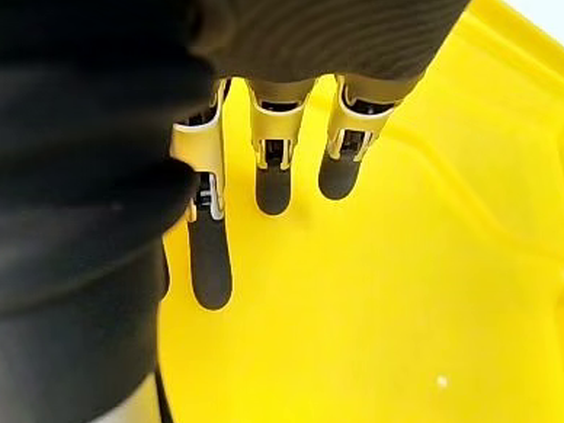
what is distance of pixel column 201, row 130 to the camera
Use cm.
12.4
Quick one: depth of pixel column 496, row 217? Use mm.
287
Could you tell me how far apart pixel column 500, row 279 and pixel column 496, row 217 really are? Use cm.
3.9
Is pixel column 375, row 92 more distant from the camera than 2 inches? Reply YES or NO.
YES.
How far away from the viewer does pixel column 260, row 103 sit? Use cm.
13.4
